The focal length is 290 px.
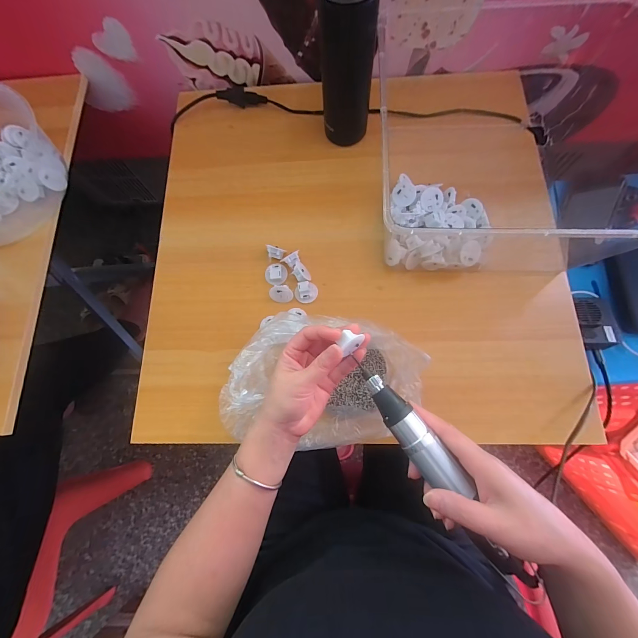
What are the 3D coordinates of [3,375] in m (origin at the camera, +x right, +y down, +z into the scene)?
(-0.419, 0.075, 0.390)

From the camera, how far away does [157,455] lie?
87.4cm

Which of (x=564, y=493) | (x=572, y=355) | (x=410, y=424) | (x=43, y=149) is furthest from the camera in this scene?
(x=564, y=493)

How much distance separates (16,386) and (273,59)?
0.665 m

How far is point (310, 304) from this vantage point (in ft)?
1.375

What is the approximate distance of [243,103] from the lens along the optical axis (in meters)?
0.543

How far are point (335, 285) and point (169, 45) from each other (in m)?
0.534

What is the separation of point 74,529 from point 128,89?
3.796 feet

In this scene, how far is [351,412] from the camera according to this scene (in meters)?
0.359

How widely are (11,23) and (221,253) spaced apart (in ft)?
2.621

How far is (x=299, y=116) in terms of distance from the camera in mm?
530

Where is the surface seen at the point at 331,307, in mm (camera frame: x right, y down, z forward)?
(18, -16, 418)

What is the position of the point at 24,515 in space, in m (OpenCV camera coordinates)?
(-0.514, 0.343, 0.512)

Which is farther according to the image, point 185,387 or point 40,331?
point 40,331

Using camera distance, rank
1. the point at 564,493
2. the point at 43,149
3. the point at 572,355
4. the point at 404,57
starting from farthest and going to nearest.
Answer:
the point at 564,493, the point at 404,57, the point at 43,149, the point at 572,355

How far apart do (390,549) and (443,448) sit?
0.352 ft

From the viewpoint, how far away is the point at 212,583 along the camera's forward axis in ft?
0.878

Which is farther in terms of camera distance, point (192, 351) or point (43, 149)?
point (43, 149)

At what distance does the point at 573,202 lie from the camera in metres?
0.541

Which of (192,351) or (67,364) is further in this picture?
(67,364)

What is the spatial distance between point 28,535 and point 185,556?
485 millimetres

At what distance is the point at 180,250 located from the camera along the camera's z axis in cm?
45.2

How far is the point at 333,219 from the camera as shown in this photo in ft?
1.522
